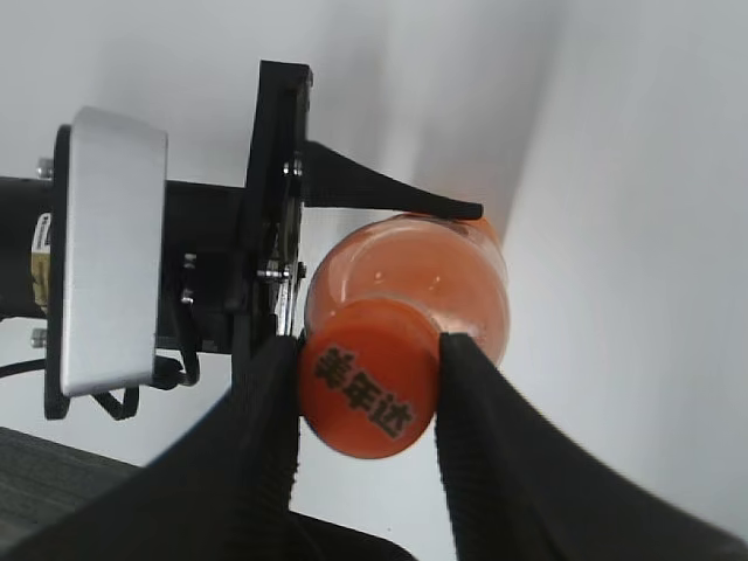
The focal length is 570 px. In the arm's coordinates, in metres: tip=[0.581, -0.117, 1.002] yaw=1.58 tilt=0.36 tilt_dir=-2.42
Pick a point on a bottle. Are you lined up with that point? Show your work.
Bottle: pixel (414, 277)
Going straight down, the gripper lands at: (371, 378)
Error right in the image ≈ 0.004 m
Error up in the image ≈ 0.015 m
Image right, in the arm's axes = (cos(yaw), sin(yaw)) = (cos(1.58), sin(1.58)) = (-0.009, 1.000)
Image up, in the arm's axes = (-sin(yaw), cos(yaw)) = (-1.000, -0.009)
Move = error right × image right + error up × image up = 0.004 × (-0.009, 1.000) + 0.015 × (-1.000, -0.009) = (-0.015, 0.004) m
New position = tip + move = (0.581, -0.117) + (-0.015, 0.004) = (0.566, -0.113) m
Distance to move = √((-0.015)² + 0.004²) = 0.016 m
Lined up (within 0.02 m)? 0.016 < 0.02, so yes
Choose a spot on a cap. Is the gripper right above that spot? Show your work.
Cap: pixel (369, 365)
Going straight down, the gripper lands at: (371, 378)
Error right in the image ≈ 0.001 m
Error up in the image ≈ 0.005 m
Image right, in the arm's axes = (cos(yaw), sin(yaw)) = (cos(1.58), sin(1.58)) = (-0.009, 1.000)
Image up, in the arm's axes = (-sin(yaw), cos(yaw)) = (-1.000, -0.009)
Move = error right × image right + error up × image up = 0.001 × (-0.009, 1.000) + 0.005 × (-1.000, -0.009) = (-0.005, 0.001) m
New position = tip + move = (0.581, -0.117) + (-0.005, 0.001) = (0.576, -0.116) m
Distance to move = √((-0.005)² + 0.001²) = 0.005 m
Lined up (within 0.02 m)? 0.005 < 0.02, so yes
